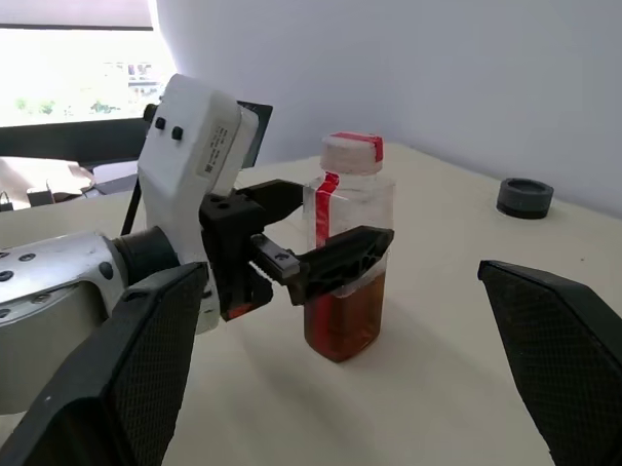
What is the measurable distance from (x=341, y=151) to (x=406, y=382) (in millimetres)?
164

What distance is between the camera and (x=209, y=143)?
0.533 feet

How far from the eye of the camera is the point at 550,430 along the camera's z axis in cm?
7.5

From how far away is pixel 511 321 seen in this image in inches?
3.50

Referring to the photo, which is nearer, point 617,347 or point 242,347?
point 617,347

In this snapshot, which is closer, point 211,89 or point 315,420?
point 211,89

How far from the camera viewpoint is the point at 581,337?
2.63 inches

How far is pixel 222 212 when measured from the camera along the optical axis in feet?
0.605

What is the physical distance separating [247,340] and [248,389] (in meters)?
0.050

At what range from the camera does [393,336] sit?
0.320m

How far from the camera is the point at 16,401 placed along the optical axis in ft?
0.481

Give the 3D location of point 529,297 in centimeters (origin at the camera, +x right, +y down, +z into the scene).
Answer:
(4.4, 1.3, 8.2)

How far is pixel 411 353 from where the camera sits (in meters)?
0.304

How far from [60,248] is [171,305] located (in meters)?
0.123

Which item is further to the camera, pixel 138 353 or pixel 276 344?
pixel 276 344

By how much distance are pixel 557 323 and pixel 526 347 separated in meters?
0.012

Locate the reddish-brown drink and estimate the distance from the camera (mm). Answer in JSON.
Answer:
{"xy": [341, 319], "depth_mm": 279}

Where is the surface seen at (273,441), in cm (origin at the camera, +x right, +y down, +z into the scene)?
(-2.2, 12.3, 23.5)
